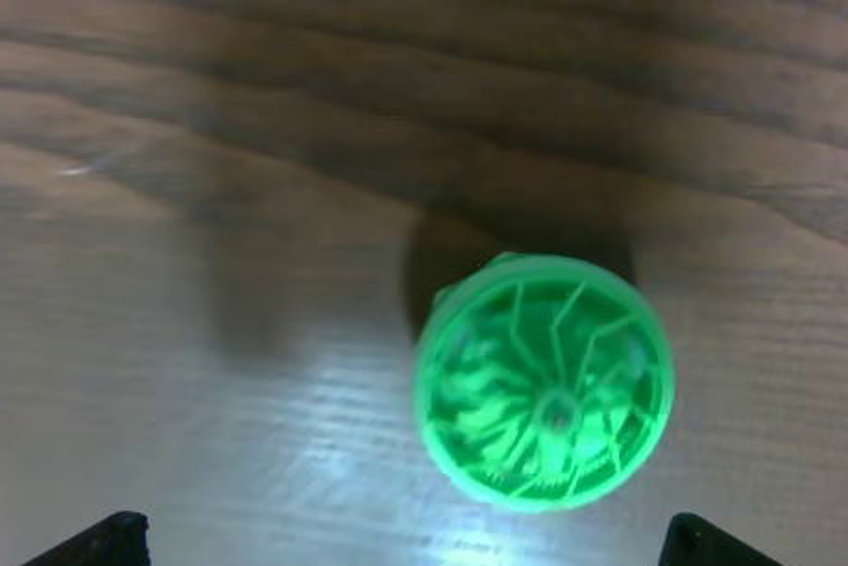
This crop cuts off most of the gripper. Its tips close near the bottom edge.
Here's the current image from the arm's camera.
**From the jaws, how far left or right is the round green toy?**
It comes to 28mm to the right.

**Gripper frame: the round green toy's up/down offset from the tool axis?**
Estimate: 16mm up.

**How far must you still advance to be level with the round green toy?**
Around 25mm forward.

